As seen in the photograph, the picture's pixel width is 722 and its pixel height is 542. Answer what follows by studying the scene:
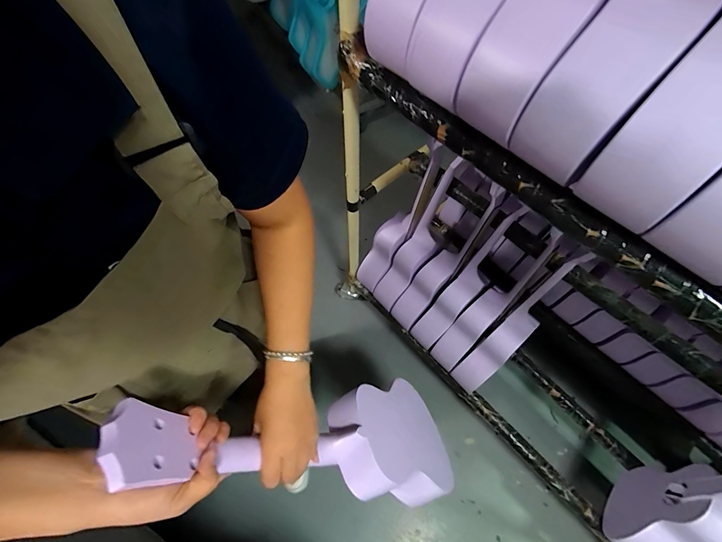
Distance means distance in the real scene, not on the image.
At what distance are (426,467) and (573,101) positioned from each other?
1.784ft

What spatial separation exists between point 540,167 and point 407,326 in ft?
2.283

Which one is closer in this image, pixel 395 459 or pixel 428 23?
pixel 428 23

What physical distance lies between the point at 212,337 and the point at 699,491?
3.157 ft

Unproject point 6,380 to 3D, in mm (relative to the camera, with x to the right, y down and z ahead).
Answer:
(-188, 58, 180)

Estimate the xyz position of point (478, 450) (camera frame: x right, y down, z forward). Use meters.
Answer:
(0.371, 0.566, 1.073)

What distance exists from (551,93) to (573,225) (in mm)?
136

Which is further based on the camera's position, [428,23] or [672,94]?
[428,23]

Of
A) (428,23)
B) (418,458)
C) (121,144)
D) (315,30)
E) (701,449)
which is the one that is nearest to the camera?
(121,144)

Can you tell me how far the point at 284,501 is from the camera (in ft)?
3.206

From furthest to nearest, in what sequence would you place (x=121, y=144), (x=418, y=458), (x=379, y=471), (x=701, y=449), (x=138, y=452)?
(x=701, y=449), (x=418, y=458), (x=379, y=471), (x=138, y=452), (x=121, y=144)

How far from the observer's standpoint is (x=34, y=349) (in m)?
0.179

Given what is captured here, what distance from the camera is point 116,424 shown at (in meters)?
0.255

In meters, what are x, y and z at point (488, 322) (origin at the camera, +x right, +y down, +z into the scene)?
(0.311, 0.126, 0.831)

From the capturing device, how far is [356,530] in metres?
0.962

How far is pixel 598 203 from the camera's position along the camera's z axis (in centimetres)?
34.5

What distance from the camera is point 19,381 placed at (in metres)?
0.187

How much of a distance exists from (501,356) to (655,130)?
0.638m

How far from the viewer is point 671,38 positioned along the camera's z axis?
246mm

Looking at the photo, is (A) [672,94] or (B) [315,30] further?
(B) [315,30]

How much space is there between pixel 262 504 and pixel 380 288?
2.309 ft

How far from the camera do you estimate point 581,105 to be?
0.995 feet

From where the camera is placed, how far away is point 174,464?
0.944ft
